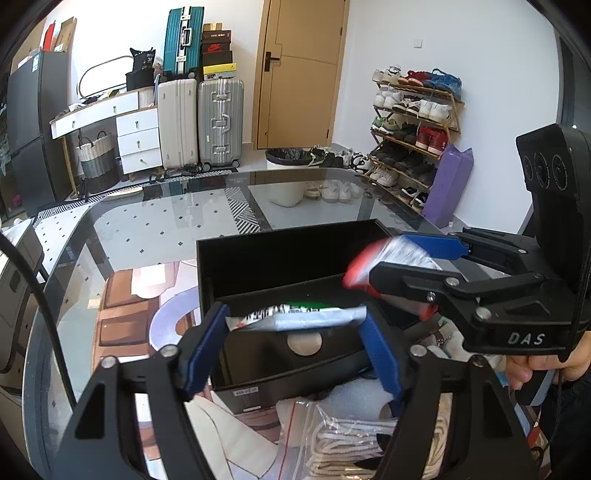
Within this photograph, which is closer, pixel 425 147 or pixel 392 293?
pixel 392 293

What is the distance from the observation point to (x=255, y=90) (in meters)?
1.79

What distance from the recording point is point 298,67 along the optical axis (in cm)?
175.8

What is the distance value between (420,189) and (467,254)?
1.51 meters

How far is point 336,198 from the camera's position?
0.46m

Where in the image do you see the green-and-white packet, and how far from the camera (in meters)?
[295,314], 0.119 meters

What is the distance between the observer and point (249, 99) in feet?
5.99

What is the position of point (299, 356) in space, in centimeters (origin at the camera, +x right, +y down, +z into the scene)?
(0.4, 9.0, 17.0)

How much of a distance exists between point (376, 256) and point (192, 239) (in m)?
0.24

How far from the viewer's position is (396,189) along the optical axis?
5.272 ft

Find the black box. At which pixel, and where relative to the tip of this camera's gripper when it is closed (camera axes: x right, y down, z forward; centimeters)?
(280,259), offset (-1.2, -2.2, 7.4)

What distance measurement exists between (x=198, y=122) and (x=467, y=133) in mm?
1901

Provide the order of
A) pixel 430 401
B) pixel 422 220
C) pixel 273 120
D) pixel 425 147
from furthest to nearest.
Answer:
pixel 273 120
pixel 425 147
pixel 422 220
pixel 430 401

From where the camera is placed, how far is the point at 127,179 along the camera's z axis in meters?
1.44

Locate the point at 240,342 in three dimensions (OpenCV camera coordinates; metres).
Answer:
(-0.045, 0.081, 0.173)

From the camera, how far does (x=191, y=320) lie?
188 mm

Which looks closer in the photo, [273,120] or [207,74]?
[207,74]

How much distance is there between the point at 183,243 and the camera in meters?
0.28

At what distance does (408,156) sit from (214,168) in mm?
1503
